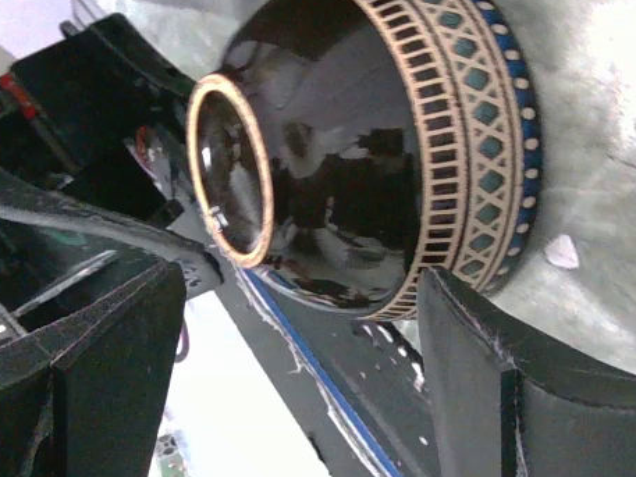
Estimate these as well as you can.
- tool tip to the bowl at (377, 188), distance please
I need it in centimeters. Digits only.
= 3.1
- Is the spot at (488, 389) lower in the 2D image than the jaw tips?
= yes
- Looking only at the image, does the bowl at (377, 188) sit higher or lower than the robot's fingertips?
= higher
